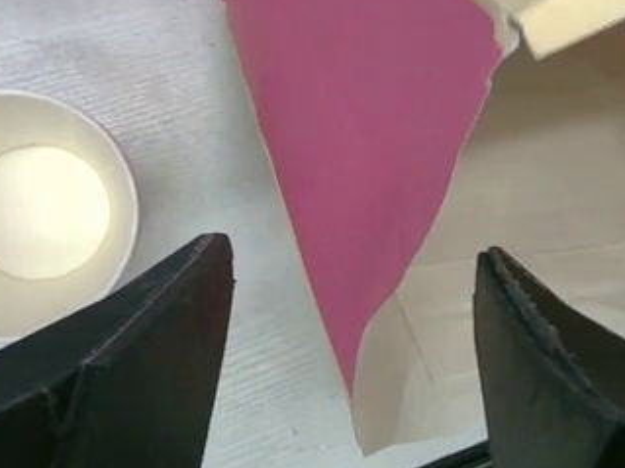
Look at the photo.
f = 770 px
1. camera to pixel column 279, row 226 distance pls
Somewhere near 399 mm.
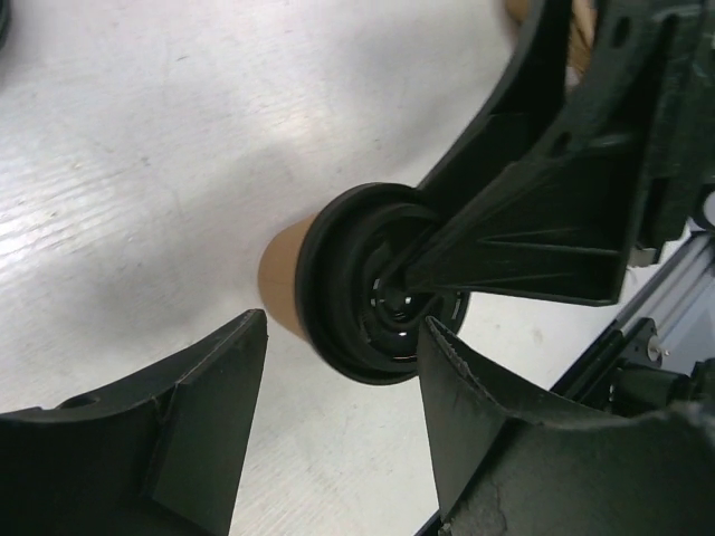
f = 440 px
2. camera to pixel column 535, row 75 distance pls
Somewhere near 181 mm.
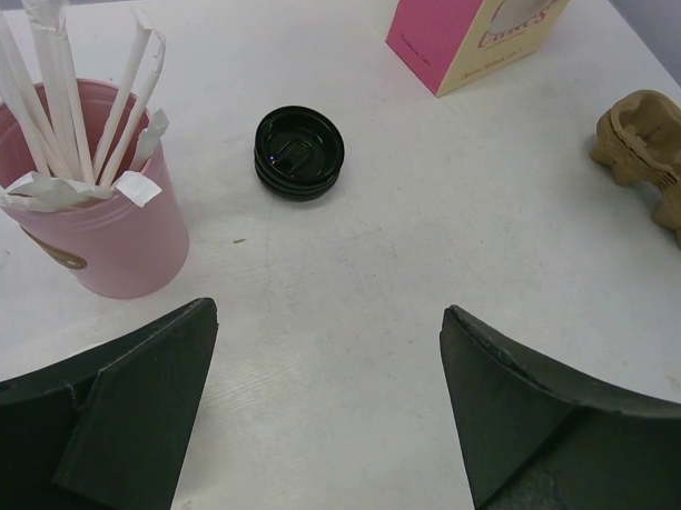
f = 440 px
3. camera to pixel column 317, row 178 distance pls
Somewhere near 433 mm.
